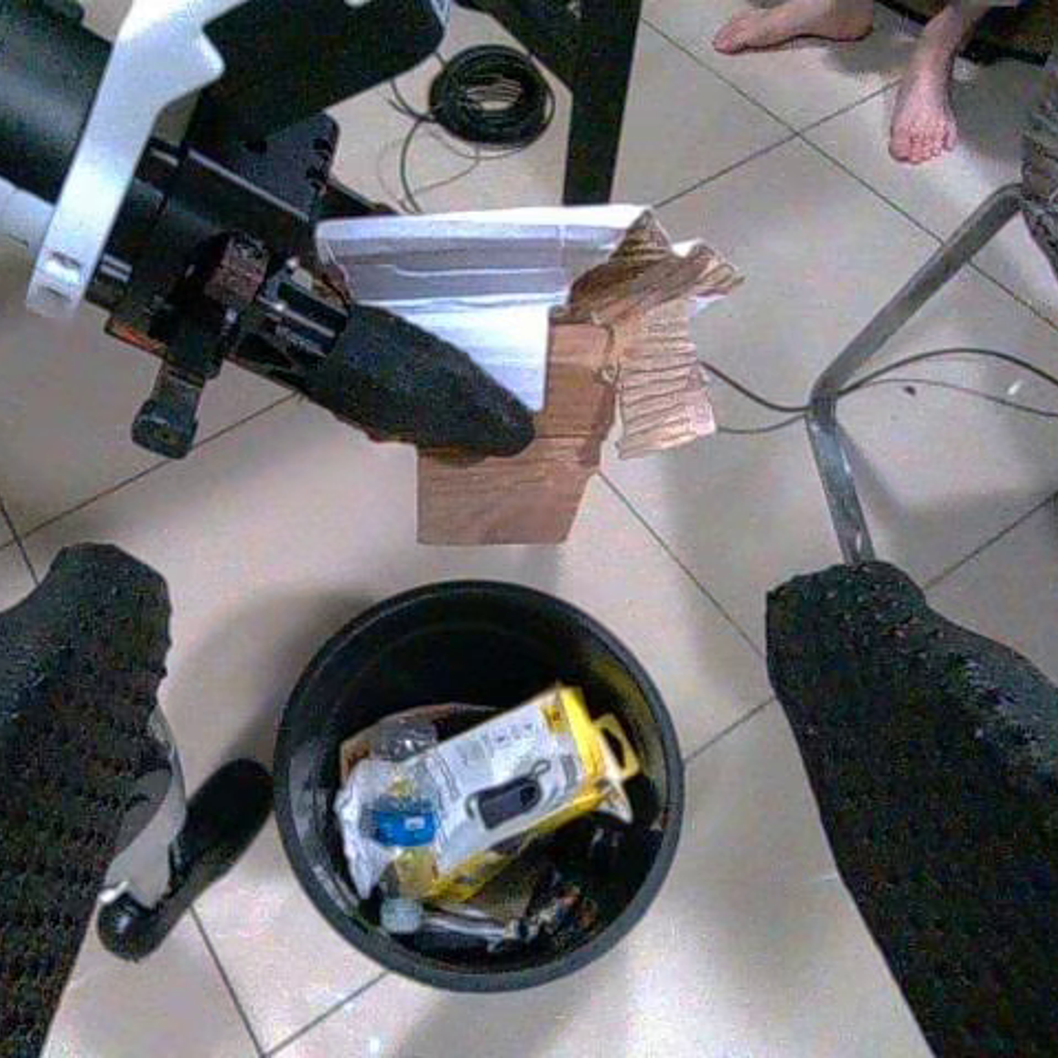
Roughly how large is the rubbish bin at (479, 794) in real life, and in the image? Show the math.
True size ≈ 24.3 cm
Opposite edges: (479, 583), (479, 990)
Size in pixels = 990 - 583 = 407 px
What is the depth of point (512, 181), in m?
1.095
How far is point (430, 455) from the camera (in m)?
0.268
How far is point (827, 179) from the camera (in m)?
1.070
